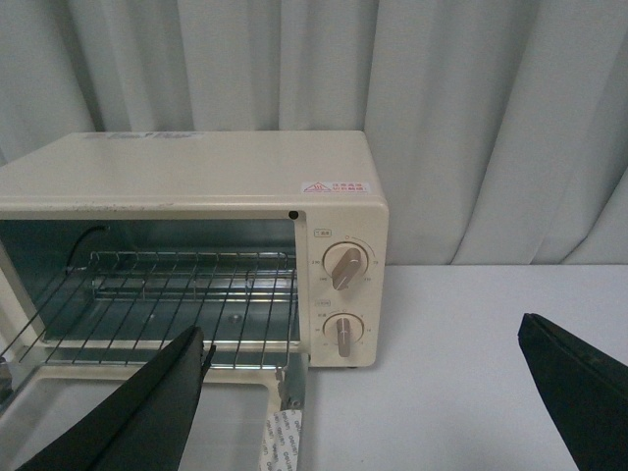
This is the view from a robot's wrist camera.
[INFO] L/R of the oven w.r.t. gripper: Left
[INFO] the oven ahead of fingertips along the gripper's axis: 34.8 cm
